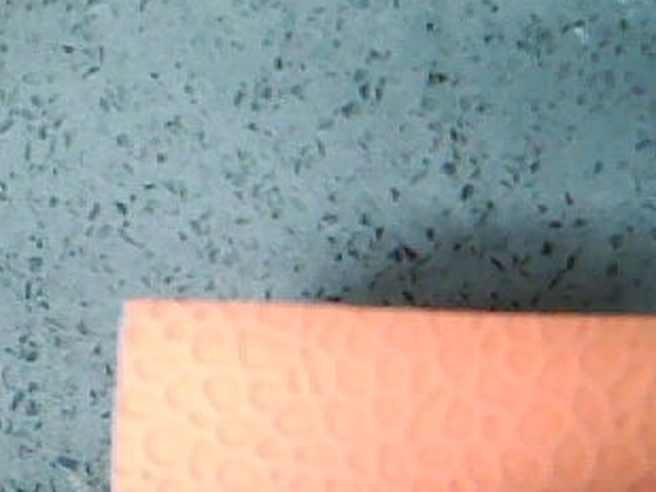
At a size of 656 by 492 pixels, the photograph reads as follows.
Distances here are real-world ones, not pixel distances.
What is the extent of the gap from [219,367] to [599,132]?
0.317ft

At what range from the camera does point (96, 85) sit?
194 millimetres

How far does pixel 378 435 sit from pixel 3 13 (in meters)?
0.134

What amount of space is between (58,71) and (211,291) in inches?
2.01

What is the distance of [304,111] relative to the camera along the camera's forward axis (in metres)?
0.185

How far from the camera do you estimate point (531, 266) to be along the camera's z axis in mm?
172

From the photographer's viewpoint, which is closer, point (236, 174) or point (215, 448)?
point (215, 448)

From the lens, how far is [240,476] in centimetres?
9.9

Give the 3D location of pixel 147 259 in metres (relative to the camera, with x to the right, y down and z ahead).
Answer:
(-0.031, 0.002, 0.186)

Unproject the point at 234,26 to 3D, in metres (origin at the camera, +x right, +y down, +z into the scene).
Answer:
(-0.017, -0.040, 0.191)

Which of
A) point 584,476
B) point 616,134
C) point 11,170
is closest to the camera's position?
point 584,476

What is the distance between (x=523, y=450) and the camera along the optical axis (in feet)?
0.324

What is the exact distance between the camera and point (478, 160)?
17.7 centimetres

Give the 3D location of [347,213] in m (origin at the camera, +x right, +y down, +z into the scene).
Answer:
(0.003, -0.006, 0.180)

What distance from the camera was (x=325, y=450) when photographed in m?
0.100

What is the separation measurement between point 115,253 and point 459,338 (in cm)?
9.9

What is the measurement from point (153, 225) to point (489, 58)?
2.58 inches

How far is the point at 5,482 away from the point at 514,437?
0.373 ft

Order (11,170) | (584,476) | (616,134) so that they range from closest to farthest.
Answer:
1. (584,476)
2. (616,134)
3. (11,170)

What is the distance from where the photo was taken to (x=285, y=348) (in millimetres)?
102

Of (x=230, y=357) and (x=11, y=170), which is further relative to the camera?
(x=11, y=170)

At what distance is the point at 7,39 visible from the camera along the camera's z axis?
199 millimetres

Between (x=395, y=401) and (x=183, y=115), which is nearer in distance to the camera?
(x=395, y=401)
